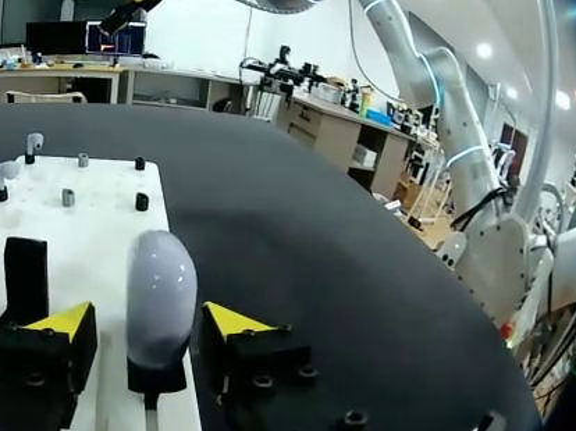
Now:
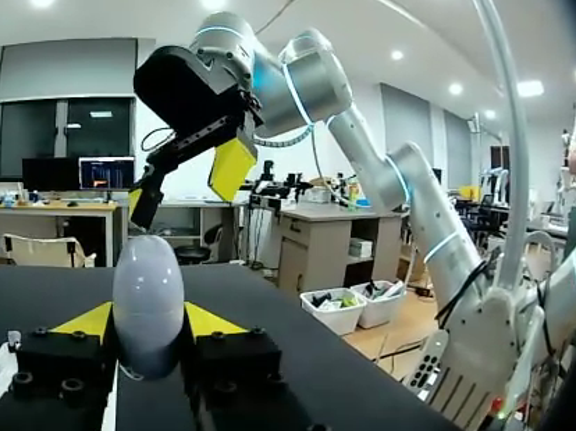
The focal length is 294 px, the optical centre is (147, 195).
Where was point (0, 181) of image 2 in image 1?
[2, 47]
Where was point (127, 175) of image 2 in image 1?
[136, 41]
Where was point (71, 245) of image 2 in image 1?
[77, 99]
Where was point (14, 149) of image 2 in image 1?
[18, 15]
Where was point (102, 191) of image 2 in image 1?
[109, 55]
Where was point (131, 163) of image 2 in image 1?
[141, 29]
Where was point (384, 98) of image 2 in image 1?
[411, 26]
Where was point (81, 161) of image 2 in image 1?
[89, 25]
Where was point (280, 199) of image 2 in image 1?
[293, 85]
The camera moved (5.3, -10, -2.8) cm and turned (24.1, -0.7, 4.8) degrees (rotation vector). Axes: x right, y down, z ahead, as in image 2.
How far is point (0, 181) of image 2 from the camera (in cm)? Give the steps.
Same point in image 1: (2, 47)
Lens distortion: too large to triangulate
Estimated depth ≈ 296.5 cm
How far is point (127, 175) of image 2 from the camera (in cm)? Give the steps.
Same point in image 1: (136, 41)
Lens distortion: too large to triangulate
Estimated depth ≈ 282.5 cm
